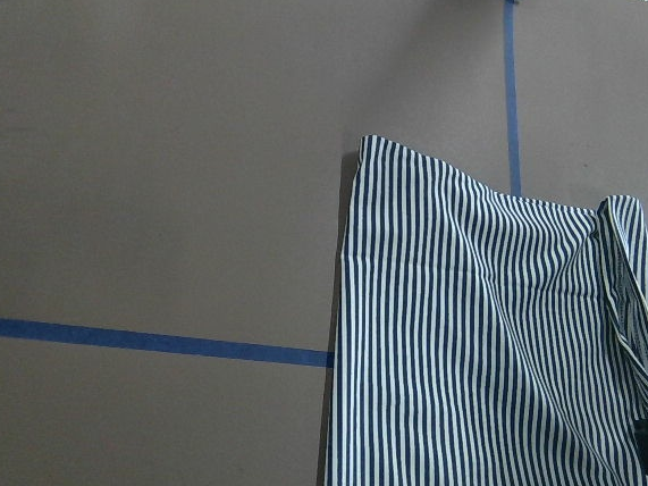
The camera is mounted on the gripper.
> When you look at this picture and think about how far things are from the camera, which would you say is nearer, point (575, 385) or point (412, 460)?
point (412, 460)
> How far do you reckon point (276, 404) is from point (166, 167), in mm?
166 mm
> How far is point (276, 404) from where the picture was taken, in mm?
321 mm
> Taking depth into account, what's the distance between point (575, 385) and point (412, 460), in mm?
142 mm
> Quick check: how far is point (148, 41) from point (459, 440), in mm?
341 mm
